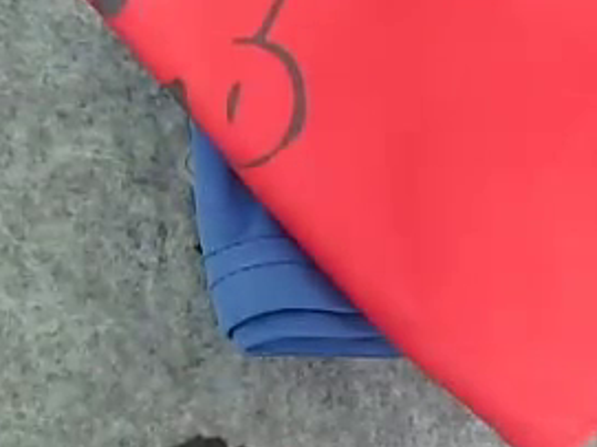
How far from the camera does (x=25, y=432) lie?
230mm

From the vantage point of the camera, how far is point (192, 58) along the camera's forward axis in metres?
0.202

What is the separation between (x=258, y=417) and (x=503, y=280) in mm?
76

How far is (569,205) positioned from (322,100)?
0.058 meters

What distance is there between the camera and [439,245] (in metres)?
0.207

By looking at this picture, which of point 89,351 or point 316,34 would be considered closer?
point 316,34

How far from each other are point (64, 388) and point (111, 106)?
0.068 metres

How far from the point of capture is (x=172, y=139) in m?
0.245

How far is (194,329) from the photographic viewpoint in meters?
0.243

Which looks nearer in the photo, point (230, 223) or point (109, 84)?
point (230, 223)

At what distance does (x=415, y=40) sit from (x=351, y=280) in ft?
0.176

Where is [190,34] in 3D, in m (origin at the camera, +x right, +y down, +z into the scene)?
(-0.022, -0.038, 0.202)

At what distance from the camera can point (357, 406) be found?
0.836ft

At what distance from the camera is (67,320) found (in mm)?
235

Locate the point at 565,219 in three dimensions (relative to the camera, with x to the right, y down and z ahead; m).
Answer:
(0.057, -0.001, 0.212)

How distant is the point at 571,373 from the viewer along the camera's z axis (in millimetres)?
206

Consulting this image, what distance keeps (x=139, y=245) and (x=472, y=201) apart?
0.268 ft

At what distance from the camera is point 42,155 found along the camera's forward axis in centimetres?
23.6

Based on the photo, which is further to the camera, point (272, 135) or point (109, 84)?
point (109, 84)

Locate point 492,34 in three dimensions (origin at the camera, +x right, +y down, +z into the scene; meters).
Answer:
(0.043, -0.042, 0.224)
